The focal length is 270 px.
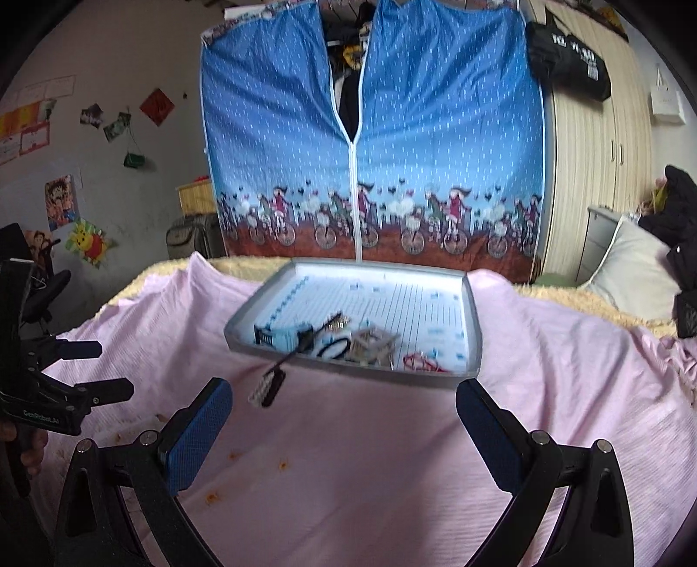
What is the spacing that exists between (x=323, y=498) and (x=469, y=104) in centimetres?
111.1

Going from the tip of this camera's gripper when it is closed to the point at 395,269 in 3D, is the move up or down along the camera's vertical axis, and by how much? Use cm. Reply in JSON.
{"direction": "up", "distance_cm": 10.1}

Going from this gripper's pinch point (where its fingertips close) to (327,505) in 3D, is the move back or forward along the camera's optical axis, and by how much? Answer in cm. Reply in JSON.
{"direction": "forward", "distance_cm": 5.1}

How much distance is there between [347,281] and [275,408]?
294 millimetres

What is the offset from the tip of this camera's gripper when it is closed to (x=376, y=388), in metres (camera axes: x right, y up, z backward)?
(0.037, -0.062, -0.172)

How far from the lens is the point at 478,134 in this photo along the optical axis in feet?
2.369

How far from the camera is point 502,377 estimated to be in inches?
11.04

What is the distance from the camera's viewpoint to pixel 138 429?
0.212 metres

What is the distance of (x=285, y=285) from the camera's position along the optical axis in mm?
514

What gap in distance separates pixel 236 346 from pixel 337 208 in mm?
817

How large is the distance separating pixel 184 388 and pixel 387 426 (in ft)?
0.840

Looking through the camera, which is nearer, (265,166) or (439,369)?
(439,369)

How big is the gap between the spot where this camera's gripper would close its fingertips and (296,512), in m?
0.152

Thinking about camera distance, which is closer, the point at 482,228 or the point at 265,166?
the point at 482,228

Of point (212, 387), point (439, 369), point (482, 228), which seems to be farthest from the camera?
point (482, 228)

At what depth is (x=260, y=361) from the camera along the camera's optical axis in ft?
1.148

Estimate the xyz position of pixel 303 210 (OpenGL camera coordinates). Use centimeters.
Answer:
(-17.2, 40.0, -108.3)

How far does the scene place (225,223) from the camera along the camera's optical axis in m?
1.272

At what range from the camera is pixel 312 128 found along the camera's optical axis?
899 mm

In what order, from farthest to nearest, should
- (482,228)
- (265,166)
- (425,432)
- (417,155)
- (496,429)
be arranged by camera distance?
1. (265,166)
2. (482,228)
3. (417,155)
4. (425,432)
5. (496,429)

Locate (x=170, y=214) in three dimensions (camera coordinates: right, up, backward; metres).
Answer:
(-1.620, 0.836, -2.013)

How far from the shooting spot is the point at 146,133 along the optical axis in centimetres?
149.5

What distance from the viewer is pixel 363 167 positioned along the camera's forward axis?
36.21 inches

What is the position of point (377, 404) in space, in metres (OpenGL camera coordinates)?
(0.037, -0.111, -0.281)

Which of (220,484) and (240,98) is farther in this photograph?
(240,98)

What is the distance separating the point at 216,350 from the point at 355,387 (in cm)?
21.6

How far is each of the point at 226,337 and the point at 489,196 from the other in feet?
3.151
